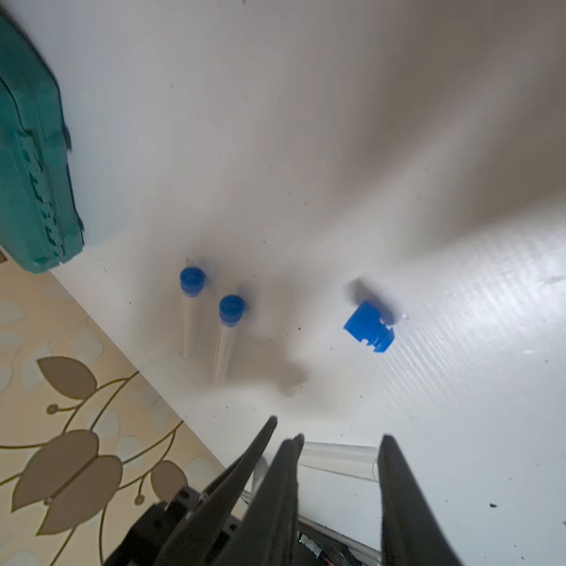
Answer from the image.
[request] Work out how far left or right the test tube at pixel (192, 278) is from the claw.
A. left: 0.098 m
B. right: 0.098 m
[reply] A.
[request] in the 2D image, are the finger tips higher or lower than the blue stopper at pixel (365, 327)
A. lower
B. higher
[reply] A.
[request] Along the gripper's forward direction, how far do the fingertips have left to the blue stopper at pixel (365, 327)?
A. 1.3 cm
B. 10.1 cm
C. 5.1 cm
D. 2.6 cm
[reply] C.
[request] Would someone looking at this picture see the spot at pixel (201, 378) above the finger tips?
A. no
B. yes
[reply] B.
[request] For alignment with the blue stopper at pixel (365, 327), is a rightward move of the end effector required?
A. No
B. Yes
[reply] B.
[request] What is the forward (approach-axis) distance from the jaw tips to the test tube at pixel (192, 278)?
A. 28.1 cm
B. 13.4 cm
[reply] B.
